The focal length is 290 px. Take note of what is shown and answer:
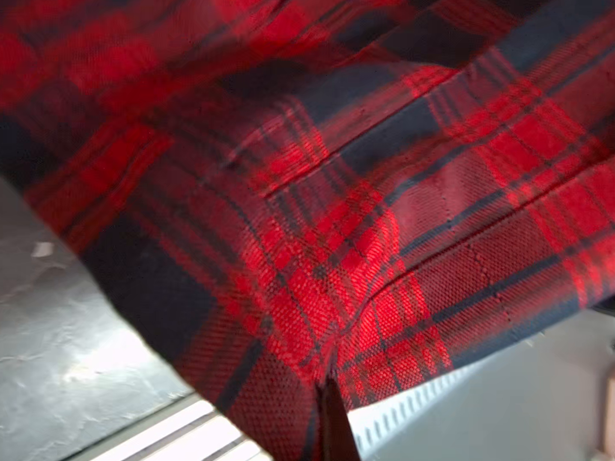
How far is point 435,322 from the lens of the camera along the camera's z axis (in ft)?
0.425

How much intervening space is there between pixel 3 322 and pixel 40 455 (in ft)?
0.248

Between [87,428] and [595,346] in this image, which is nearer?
[87,428]

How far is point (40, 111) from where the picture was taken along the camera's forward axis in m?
0.134

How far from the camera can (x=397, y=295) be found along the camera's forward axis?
0.133m

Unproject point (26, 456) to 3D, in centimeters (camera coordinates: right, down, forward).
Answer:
(-15.7, 11.8, 16.5)

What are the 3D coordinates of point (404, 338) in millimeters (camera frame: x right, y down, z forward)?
(44, 46, 130)

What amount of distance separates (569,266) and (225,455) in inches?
9.40

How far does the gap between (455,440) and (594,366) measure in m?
0.320

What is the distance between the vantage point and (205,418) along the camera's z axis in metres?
0.203

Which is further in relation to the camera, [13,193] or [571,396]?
[571,396]

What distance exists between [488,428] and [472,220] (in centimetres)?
35.6

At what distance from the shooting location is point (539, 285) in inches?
4.82

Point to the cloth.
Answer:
(308, 245)

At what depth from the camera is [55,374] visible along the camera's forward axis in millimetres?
167

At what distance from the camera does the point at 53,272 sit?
16.3cm

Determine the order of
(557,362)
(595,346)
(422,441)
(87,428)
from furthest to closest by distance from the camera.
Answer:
(595,346)
(557,362)
(422,441)
(87,428)

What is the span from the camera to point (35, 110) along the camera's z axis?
0.134m
